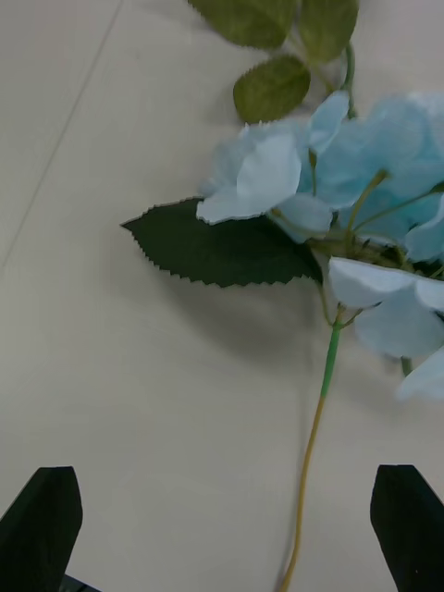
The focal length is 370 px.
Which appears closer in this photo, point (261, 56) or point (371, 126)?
point (371, 126)

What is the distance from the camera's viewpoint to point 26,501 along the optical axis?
0.074 metres

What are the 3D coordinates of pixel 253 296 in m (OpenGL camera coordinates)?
(0.022, 0.000, -0.220)

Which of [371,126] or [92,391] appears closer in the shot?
[371,126]

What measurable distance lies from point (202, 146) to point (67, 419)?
0.617ft

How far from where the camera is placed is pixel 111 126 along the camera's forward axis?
0.220m

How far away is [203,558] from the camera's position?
22.6cm

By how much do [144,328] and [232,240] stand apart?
88 mm

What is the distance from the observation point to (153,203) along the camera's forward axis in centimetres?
22.0

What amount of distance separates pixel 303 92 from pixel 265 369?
163 millimetres

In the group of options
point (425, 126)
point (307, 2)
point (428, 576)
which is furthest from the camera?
point (307, 2)

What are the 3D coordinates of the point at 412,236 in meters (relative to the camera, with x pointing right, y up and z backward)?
(0.083, 0.026, -0.154)

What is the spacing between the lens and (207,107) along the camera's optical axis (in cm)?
21.8

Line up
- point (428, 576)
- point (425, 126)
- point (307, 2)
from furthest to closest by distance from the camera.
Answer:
1. point (307, 2)
2. point (425, 126)
3. point (428, 576)

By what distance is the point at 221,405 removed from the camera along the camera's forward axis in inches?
8.76

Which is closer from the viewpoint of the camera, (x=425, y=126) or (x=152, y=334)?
(x=425, y=126)

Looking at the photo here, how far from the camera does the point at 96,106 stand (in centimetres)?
22.0

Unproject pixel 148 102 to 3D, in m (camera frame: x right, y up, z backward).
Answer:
(-0.042, 0.118, -0.219)

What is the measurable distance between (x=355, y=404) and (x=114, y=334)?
6.03 inches

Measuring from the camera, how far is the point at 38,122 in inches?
8.73

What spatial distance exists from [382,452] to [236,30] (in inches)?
10.50

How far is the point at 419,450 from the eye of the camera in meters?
0.219

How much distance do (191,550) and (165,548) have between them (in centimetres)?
1.7
